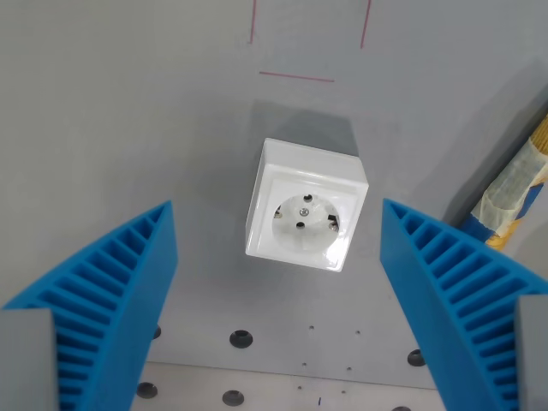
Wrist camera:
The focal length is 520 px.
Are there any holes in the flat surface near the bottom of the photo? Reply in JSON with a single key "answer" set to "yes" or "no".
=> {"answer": "yes"}
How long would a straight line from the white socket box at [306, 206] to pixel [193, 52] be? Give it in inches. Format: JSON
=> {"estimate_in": 4.5}
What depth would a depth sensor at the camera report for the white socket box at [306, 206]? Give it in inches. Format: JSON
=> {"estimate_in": 12.6}
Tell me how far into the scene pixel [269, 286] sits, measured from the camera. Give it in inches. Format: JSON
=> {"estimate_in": 15.1}
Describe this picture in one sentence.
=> A white box with a round power socket sits on a grey surface between two blue ribbed gripper fingers, with a bundle wrapped in tape at the right edge.
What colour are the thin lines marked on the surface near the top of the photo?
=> Red or pink
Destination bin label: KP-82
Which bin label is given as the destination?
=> The destination bin label is KP-82.
